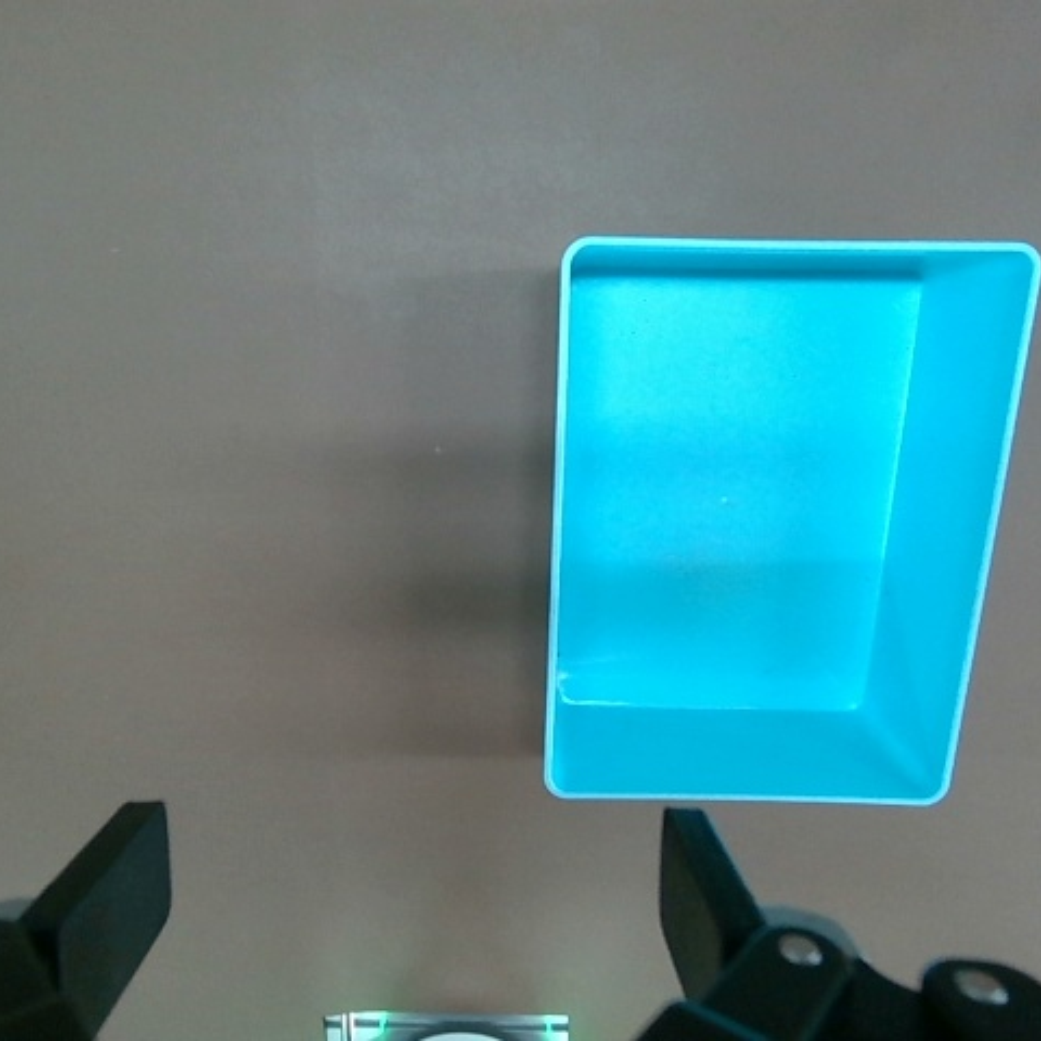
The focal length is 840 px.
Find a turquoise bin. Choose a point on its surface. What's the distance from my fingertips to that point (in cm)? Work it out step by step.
Where the fingertips would meet: pixel (422, 829), depth ≈ 16.4 cm
Turquoise bin: pixel (788, 413), depth ≈ 53.7 cm
Ahead = object depth - fingertip depth = 53.7 - 16.4 = 37.3 cm
Right of the fingertips ≈ 21.0 cm
Down from the fingertips ≈ -13.1 cm
Total distance = √(ahead² + right² + down²) = √(37.3² + 21.0² + (-13.1)²) = 44.8 cm
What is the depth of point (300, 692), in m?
0.600
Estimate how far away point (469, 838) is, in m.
0.627
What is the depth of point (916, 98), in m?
0.489
